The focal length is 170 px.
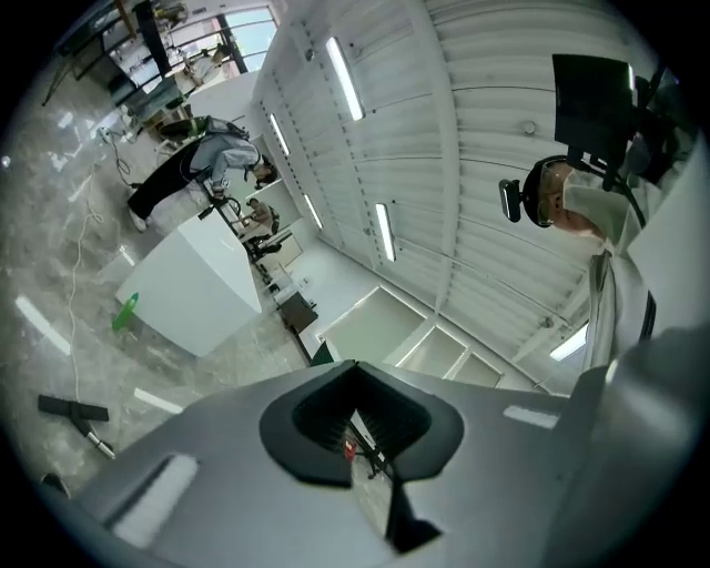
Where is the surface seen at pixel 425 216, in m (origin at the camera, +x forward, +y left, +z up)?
(2.235, -1.024, 0.939)

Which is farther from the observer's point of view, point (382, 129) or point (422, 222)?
point (422, 222)

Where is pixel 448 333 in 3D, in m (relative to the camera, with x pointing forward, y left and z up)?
(2.896, -1.804, -1.000)

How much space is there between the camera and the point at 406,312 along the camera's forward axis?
3554 mm

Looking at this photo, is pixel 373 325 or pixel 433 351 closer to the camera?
pixel 433 351

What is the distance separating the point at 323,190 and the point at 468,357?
5.156 meters

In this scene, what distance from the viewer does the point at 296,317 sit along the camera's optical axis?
3.770 metres

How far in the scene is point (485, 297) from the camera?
7.018ft

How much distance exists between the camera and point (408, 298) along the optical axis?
12.004ft

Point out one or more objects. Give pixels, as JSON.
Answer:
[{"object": "nozzle", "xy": [73, 408]}]

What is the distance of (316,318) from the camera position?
3.832 metres

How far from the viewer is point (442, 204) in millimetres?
1879

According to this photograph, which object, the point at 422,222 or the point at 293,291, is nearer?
the point at 422,222

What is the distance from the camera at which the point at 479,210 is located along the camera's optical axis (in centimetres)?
151.2

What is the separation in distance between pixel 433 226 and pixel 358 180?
1.614 metres

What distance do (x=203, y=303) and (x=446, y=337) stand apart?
11.557 ft

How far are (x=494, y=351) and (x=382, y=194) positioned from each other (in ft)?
10.992

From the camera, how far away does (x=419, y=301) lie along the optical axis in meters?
3.522
